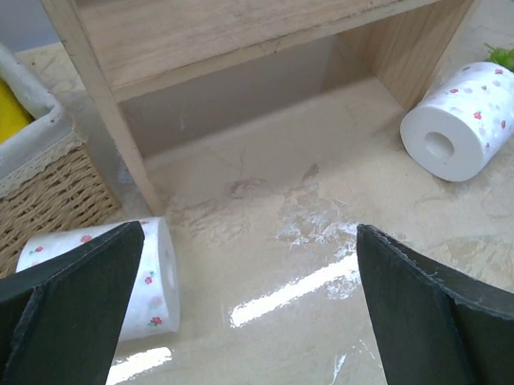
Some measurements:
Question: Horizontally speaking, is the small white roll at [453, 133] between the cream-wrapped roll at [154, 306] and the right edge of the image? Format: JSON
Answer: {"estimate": "yes"}

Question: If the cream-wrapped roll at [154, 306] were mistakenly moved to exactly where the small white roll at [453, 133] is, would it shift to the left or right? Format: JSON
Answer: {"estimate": "right"}

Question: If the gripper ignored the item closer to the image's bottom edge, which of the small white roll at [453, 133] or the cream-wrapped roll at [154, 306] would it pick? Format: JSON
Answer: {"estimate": "the small white roll"}

